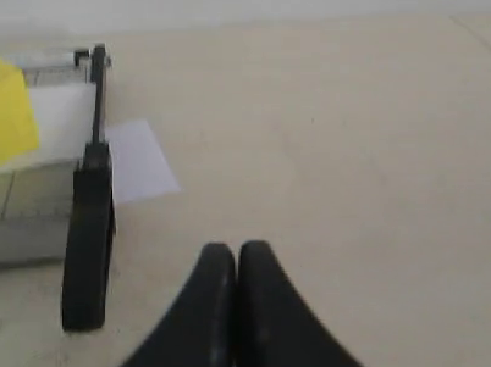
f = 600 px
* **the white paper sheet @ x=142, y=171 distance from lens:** 456 millimetres.
